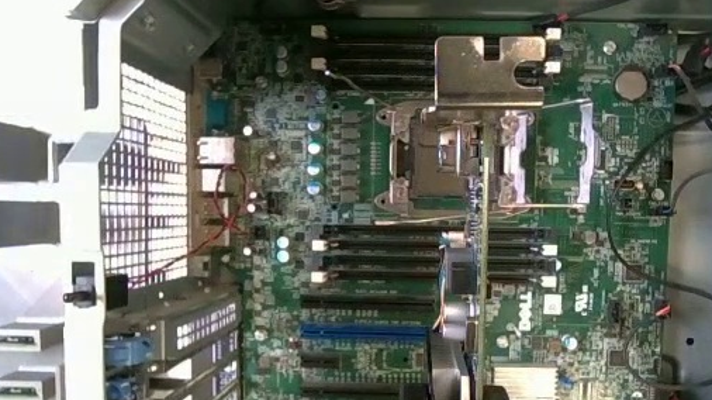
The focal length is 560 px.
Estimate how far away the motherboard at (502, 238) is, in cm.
37.2
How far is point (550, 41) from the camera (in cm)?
34.0
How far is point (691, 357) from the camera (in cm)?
38.1
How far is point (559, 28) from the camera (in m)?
0.349
